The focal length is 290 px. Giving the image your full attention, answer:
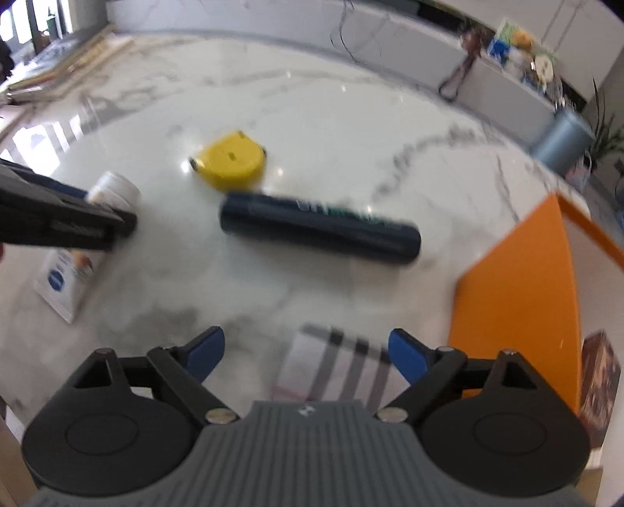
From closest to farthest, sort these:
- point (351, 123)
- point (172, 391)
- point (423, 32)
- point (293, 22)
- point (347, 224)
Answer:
point (172, 391)
point (347, 224)
point (351, 123)
point (423, 32)
point (293, 22)

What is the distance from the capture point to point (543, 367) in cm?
8.9

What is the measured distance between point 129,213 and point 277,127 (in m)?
0.164

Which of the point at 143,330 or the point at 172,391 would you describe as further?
the point at 143,330

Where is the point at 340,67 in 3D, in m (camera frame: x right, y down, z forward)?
(0.048, -0.289, 0.362)

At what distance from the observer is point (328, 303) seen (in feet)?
0.621

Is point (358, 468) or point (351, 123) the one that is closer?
point (358, 468)

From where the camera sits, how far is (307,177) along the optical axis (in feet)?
0.786

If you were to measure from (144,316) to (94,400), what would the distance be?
12.1 cm

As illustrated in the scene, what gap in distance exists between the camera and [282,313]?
182 millimetres

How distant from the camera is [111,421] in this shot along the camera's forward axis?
5.0 cm

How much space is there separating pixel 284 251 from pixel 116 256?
0.125 meters

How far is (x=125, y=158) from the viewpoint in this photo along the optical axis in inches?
8.80

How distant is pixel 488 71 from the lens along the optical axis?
100.8 centimetres

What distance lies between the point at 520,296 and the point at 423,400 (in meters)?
0.103

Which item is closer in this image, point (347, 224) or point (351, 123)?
point (347, 224)

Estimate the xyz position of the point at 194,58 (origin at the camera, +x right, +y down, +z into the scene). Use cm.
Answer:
(-16.8, -30.2, 33.2)

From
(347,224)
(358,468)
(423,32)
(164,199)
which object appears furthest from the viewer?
(423,32)

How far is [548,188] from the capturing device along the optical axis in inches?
12.82

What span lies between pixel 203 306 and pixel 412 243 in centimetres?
14.0

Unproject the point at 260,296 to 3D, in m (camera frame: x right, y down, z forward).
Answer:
(-0.030, 0.021, 0.185)

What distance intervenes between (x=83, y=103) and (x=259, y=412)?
1.426ft

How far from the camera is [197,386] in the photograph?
0.243 feet
